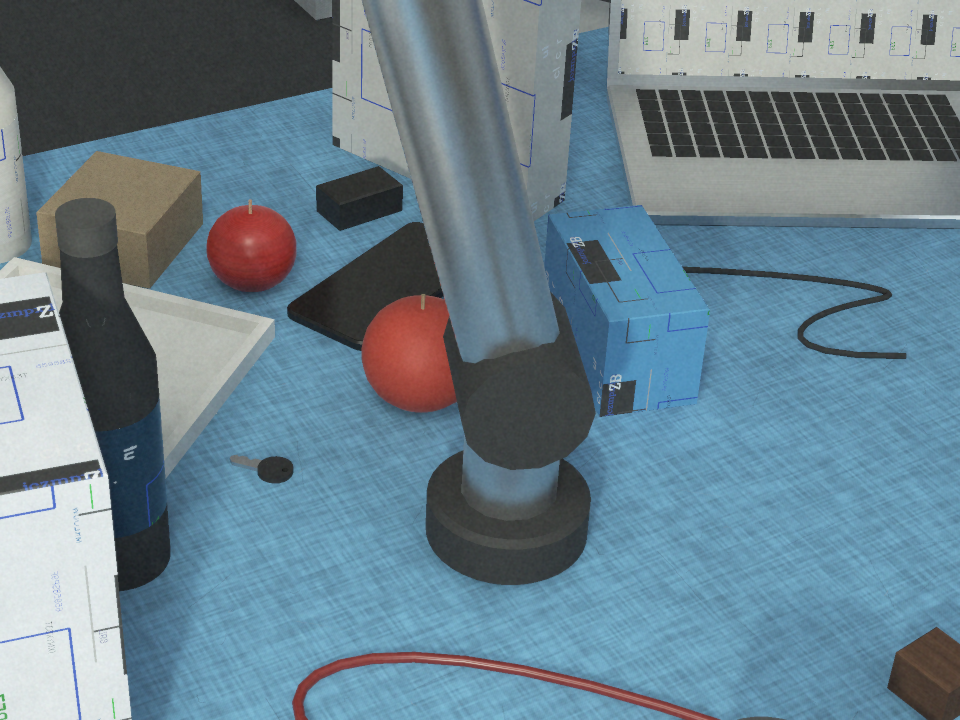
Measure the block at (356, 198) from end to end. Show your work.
True size ≈ 6.5 cm
Edge pixels: (317, 211), (401, 184)
Size in pixels = √((401 − 317)² + (211 − 184)²) = 88 px
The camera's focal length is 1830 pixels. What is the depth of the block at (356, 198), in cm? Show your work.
Depth = focal length × true size ÷ size in pixels = 1830 × 6.5 ÷ 88 = 135.2 cm
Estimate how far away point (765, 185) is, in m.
1.409
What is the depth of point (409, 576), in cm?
105.3
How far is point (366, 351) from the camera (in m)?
1.153
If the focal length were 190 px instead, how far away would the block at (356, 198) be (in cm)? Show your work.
Depth = focal length × true size ÷ size in pixels = 190 × 6.5 ÷ 88 = 14.0 cm
